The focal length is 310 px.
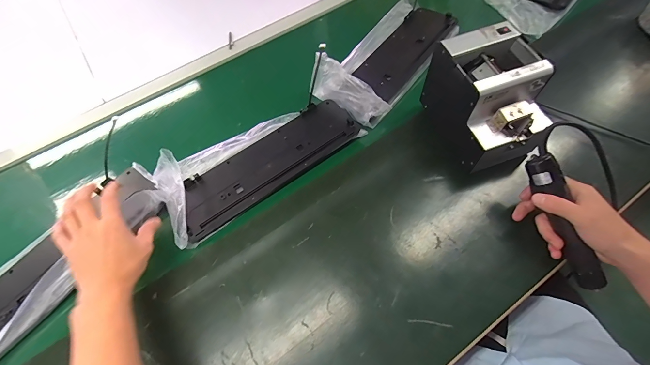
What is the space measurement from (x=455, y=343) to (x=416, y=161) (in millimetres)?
294

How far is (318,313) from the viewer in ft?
1.49

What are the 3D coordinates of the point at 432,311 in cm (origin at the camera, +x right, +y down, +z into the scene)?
(15.3, 18.3, 44.4)

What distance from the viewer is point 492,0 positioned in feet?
2.42

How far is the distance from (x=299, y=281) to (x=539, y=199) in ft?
1.20

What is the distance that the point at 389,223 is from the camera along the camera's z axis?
51.0 cm

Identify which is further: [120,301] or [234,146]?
[234,146]

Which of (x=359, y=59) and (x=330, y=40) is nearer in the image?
(x=359, y=59)

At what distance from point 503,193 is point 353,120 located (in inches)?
11.78

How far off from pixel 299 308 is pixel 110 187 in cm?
33.0

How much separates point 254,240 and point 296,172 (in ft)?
0.45

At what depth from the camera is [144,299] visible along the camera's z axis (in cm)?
47.2

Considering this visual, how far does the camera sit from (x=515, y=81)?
45.2cm

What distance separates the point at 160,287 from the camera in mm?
479

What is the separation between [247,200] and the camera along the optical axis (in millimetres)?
540

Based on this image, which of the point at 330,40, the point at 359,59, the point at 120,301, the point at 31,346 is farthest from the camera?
the point at 330,40

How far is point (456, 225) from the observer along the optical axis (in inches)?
19.82

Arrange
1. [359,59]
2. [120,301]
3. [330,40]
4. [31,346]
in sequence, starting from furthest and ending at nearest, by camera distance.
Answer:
[330,40]
[359,59]
[31,346]
[120,301]

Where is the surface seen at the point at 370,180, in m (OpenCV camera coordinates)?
(0.080, -0.003, 0.547)

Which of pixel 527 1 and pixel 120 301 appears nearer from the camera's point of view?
pixel 120 301

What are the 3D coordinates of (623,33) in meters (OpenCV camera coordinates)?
(0.662, -0.330, 0.693)

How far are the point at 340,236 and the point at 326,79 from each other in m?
0.30

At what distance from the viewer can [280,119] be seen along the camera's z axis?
62.3 centimetres
